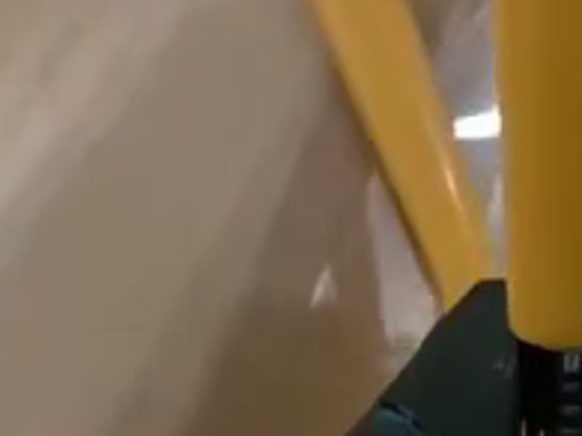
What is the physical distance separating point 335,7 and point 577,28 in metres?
0.14

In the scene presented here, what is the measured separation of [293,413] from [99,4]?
0.315 ft

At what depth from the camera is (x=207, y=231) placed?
0.21 meters

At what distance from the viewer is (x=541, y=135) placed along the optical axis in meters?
0.08

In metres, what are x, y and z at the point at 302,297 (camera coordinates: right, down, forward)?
(0.003, 0.016, 0.207)

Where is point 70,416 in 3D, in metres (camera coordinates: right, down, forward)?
(-0.042, 0.039, 0.204)

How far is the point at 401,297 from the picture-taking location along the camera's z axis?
20.7cm

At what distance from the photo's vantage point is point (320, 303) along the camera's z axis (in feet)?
0.68

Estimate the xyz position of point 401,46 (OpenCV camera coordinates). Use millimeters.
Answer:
(24, -38, 209)

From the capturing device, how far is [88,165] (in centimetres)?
21.1

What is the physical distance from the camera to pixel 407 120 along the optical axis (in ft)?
0.68

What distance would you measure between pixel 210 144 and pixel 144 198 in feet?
0.06

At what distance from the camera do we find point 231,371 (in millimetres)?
205

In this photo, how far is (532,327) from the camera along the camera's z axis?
0.09m

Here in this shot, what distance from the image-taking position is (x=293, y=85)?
8.42 inches

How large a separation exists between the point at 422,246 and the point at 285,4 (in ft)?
0.20

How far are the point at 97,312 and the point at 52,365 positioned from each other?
0.01 meters
